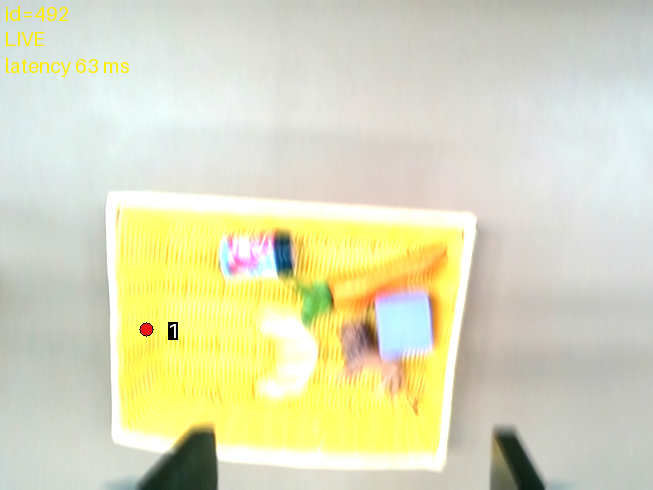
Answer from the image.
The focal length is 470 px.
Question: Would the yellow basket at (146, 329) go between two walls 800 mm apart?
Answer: Yes

